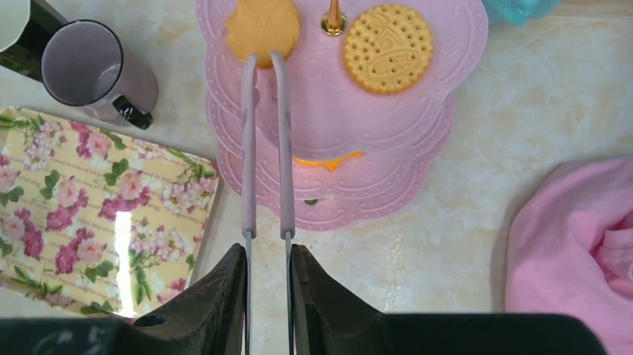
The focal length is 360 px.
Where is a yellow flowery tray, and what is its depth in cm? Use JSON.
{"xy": [81, 232], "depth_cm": 42.4}
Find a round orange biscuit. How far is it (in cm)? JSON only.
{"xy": [387, 51], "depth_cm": 18.8}
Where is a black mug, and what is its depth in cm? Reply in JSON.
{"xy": [2, 29], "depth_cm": 33.2}
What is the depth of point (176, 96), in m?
0.428
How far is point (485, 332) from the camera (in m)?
0.033
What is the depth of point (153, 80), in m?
0.420
